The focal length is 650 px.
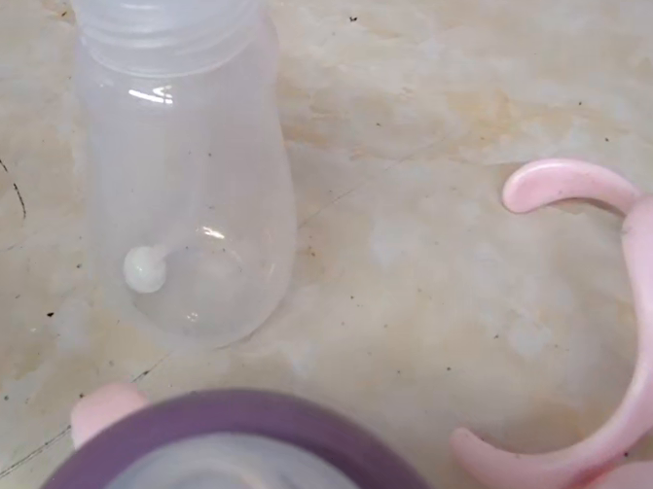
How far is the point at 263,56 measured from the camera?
18.6 centimetres

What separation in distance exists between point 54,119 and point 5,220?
0.07 metres

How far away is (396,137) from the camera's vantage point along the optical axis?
0.34 m

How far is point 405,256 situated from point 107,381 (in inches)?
5.35

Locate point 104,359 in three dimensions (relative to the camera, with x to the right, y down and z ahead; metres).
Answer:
(-0.089, 0.043, 0.248)

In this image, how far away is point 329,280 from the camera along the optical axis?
28.4 cm

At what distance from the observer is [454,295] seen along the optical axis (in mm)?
287

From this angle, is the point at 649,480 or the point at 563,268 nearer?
the point at 649,480

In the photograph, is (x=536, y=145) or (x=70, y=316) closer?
(x=70, y=316)

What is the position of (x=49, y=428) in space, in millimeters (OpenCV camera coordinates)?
(-104, 64, 227)

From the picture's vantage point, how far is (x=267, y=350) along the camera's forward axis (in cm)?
26.1

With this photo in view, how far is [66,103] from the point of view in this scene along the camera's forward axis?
34.0 centimetres

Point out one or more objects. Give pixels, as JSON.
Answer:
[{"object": "loose pink handle ring", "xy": [652, 322]}]

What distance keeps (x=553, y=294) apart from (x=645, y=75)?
155 millimetres

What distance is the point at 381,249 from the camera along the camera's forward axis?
298 mm

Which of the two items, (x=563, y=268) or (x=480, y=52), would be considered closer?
(x=563, y=268)

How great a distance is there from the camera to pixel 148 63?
16.9 centimetres
